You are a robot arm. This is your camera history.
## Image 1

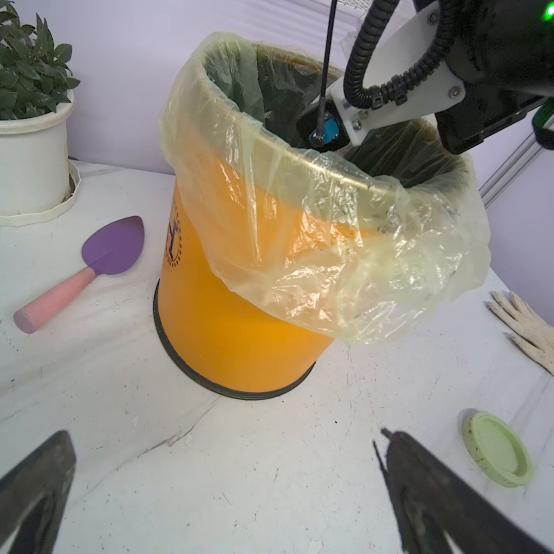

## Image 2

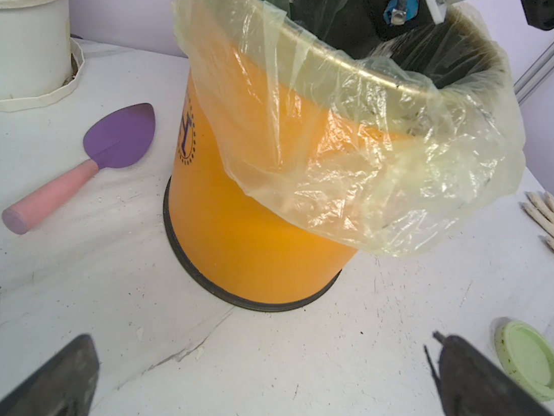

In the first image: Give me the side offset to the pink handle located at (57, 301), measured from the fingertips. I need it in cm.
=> Estimate: 19.3 cm to the left.
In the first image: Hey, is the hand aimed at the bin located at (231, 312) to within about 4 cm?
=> no
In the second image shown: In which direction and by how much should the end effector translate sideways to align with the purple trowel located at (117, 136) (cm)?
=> Just about 19.2 cm to the left.
